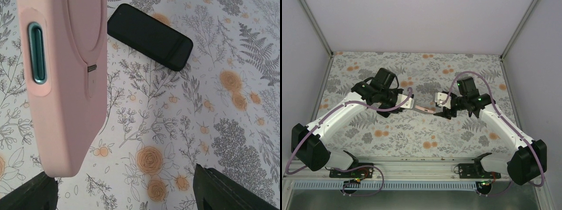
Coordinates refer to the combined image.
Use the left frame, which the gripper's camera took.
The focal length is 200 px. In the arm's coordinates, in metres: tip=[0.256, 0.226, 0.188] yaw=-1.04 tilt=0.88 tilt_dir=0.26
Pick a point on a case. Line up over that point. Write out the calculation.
Case: at (67, 88)
Going straight down, the gripper lands at: (89, 189)
Gap right in the picture ≈ -0.033 m
Gap up in the picture ≈ 0.031 m
Picture right, in the arm's axes = (cos(yaw), sin(yaw)) = (cos(-1.04), sin(-1.04)) = (0.506, -0.862)
Picture up, in the arm's axes = (-sin(yaw), cos(yaw)) = (0.862, 0.506)
Move = gap right * picture right + gap up * picture up = -0.033 * (0.506, -0.862) + 0.031 * (0.862, 0.506) = (0.010, 0.044) m
Goal = tip + move = (0.256, 0.226) + (0.010, 0.044) = (0.266, 0.270) m
Length of the move = sqrt(0.010^2 + 0.044^2) = 0.045 m
Lined up before moving (within 0.02 m)? 0.045 >= 0.02, so no
